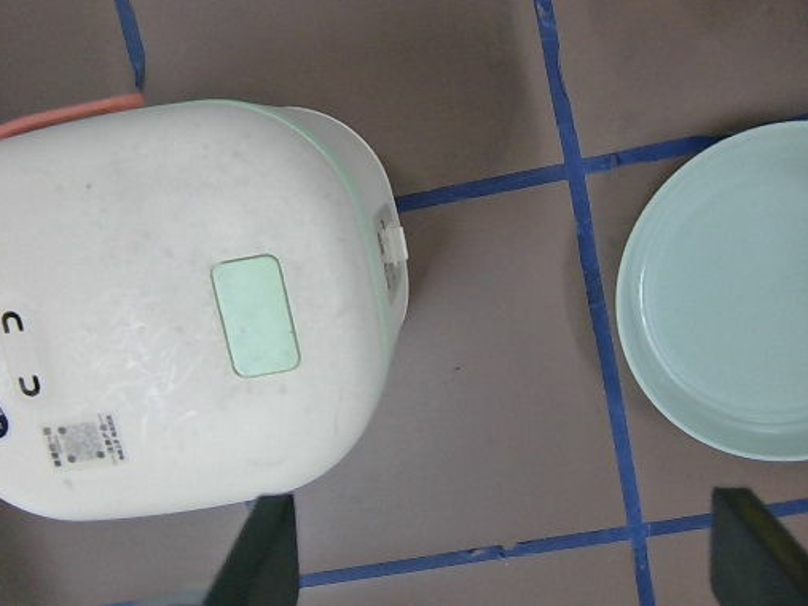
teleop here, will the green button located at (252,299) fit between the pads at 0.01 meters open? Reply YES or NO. NO
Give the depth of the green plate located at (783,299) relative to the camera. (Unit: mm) 445 millimeters
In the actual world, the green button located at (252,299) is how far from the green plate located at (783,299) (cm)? 32.2 centimeters
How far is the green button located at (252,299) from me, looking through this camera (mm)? 276 millimeters
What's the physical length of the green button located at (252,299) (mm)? 44 millimeters
